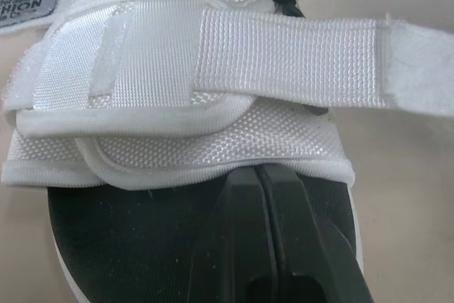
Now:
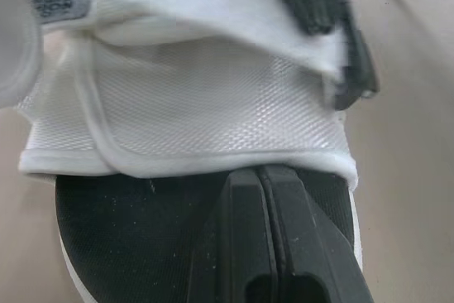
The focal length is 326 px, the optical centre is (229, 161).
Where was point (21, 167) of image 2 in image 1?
[3, 179]
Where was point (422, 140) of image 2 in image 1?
[416, 133]
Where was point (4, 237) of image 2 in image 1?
out of view
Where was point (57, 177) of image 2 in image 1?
[45, 187]
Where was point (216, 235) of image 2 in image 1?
on the gripper
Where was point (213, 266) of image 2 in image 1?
on the gripper
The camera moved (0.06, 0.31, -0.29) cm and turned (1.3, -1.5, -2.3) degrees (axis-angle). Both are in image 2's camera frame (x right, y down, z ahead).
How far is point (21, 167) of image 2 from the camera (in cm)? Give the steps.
In image 1: (3, 179)
Lens distortion: small
With the camera's turn undone = (3, 179) rotated by (-1.3, 1.5, 2.3) degrees = (14, 177)
Disparity in y = 177 - 167 = 10 px
Pixels from centre = 177 - 161 = 16 px
Depth = (focal length * move down - pixels from centre * move ahead) / disparity = (326 * 0.31 - 16 * (-0.29)) / 10 = (101.06 - (-4.64)) / 10 = 105.7 / 10 = 10.6 cm
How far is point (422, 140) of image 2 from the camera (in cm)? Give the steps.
In image 1: (416, 133)
Lens distortion: small
With the camera's turn undone = (416, 133) rotated by (-1.3, 1.5, 2.3) degrees = (428, 148)
Disparity in y = 148 - 140 = 8 px, too small to triangulate
Estimated depth ~ 12.9 cm
